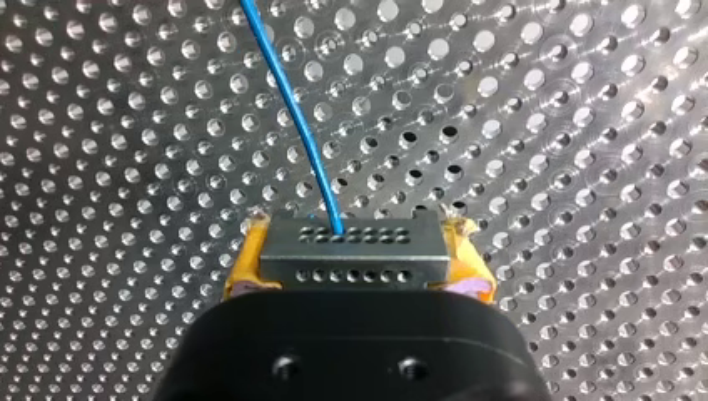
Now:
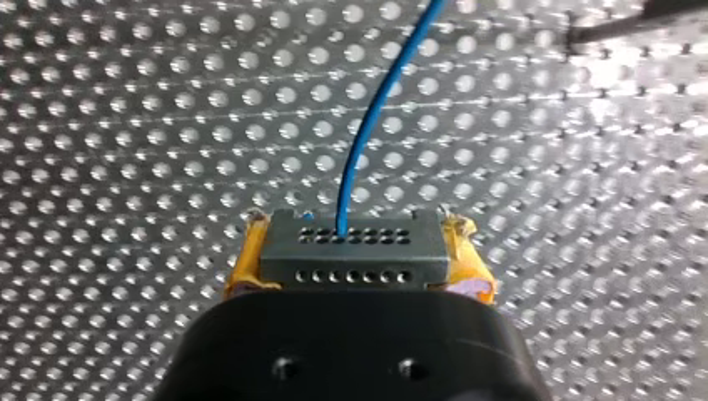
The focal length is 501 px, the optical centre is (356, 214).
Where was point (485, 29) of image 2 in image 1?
out of view
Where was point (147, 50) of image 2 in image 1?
out of view
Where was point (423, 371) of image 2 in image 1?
on the gripper
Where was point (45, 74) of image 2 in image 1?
out of view
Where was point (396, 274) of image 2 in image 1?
moved
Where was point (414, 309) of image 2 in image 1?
on the gripper
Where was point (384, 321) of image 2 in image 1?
on the gripper
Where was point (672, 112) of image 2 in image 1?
out of view
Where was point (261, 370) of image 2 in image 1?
on the gripper
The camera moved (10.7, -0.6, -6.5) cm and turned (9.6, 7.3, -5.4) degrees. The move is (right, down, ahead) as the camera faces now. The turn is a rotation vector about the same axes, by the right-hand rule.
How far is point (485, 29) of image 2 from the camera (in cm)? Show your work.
Same point in image 1: out of view, so can't triangulate
Estimated depth ≈ 26.9 cm
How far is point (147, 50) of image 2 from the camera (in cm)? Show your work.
Same point in image 1: out of view, so can't triangulate
Estimated depth ≈ 28.9 cm
